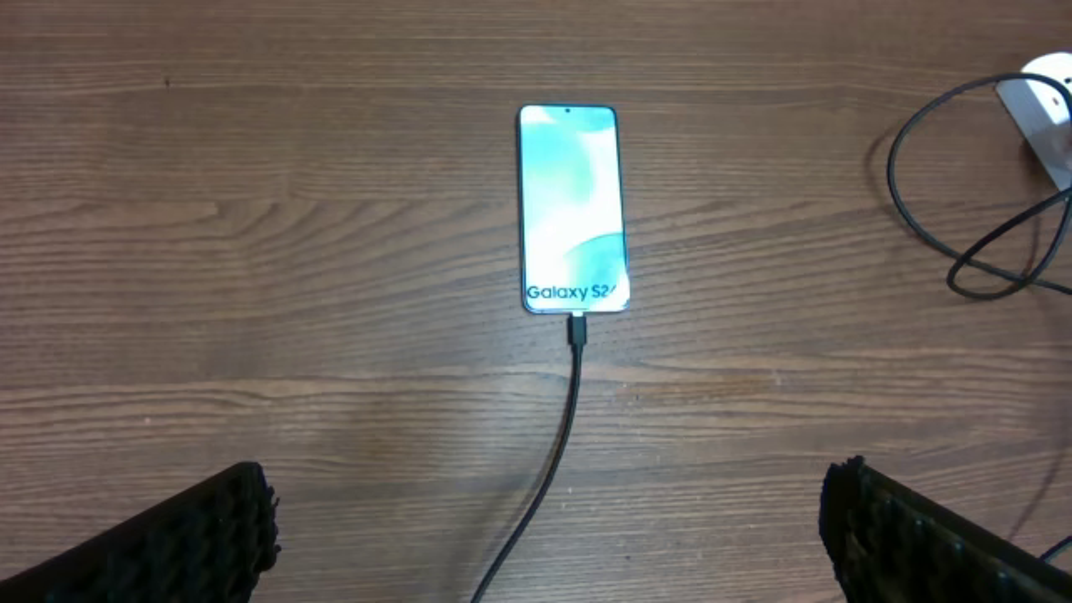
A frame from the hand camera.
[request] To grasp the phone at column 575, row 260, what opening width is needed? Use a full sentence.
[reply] The physical width of the phone at column 575, row 260 comes out to 2.9 inches.
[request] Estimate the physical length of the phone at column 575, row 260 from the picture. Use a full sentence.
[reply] At full length, the phone at column 575, row 260 measures close to 6.2 inches.
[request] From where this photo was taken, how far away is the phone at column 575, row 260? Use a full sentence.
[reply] By my estimate, the phone at column 575, row 260 is 15.3 inches from the camera.
